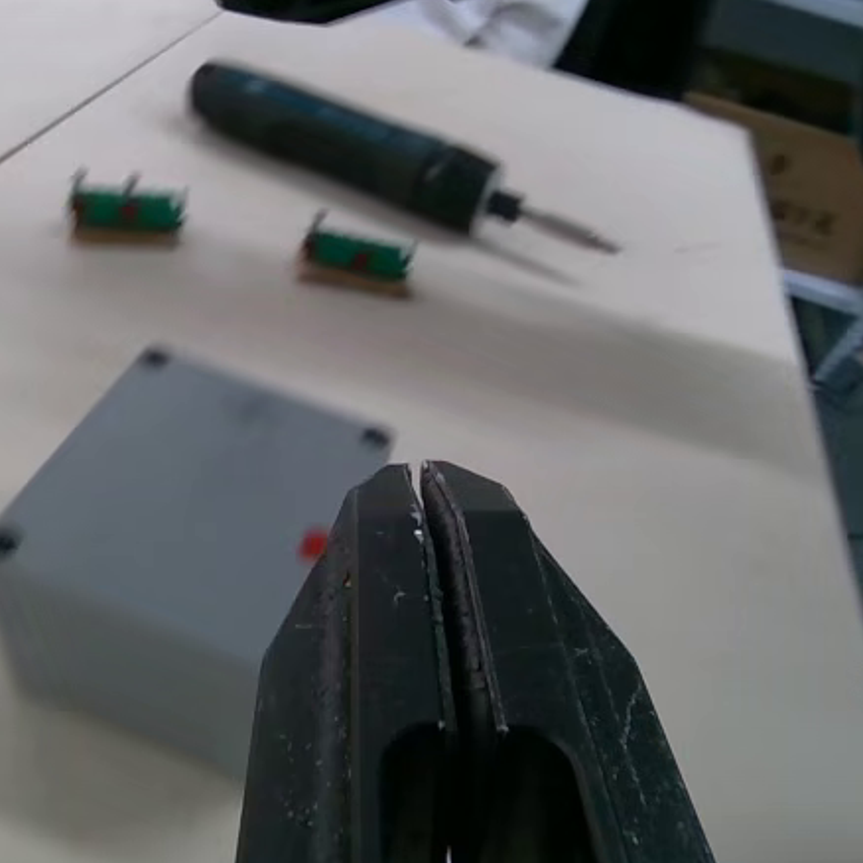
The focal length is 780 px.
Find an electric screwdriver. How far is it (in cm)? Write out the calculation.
Location: (418, 172)
Opposite edges: (191, 82), (615, 251)
Span in the image = sqrt((615 - 191)**2 + (251 - 82)**2) = 456 px
True span ~ 23.3 cm
Depth = focal length * true span / span in the image = 780 * 23.3 / 456 = 39.9 cm
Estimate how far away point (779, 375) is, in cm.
34.7
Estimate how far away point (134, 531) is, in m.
0.161
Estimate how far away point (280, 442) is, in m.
0.187
